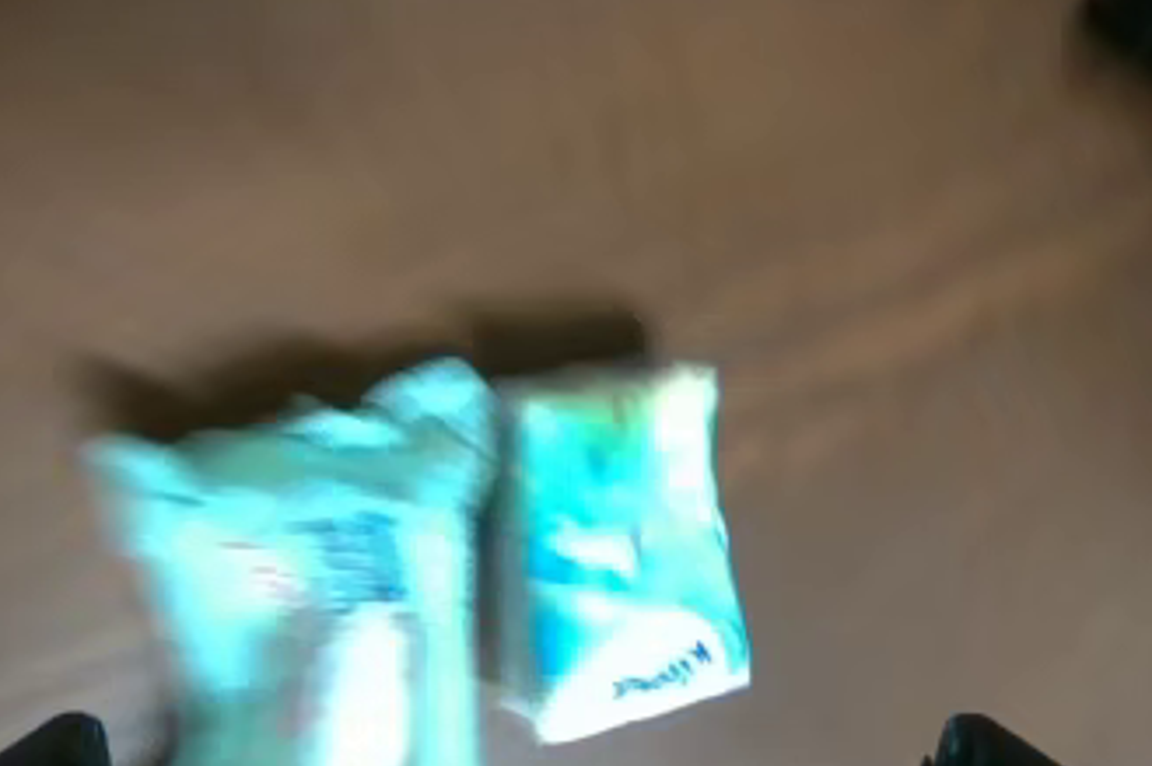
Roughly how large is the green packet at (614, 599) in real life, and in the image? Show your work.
True span ≈ 7.3 cm
Endpoints: (587, 376), (629, 723)
Span in pixels = sqrt((629 - 587)^2 + (723 - 376)^2) = 350 px
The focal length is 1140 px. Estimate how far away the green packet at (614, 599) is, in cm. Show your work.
Depth = focal length * true span / span in pixels = 1140 * 7.3 / 350 = 23.8 cm
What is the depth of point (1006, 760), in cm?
8.3
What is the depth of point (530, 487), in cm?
22.8
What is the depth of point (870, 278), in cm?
30.1
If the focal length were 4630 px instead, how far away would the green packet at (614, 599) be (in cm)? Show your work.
Depth = focal length * true span / span in pixels = 4630 * 7.3 / 350 = 96.6 cm
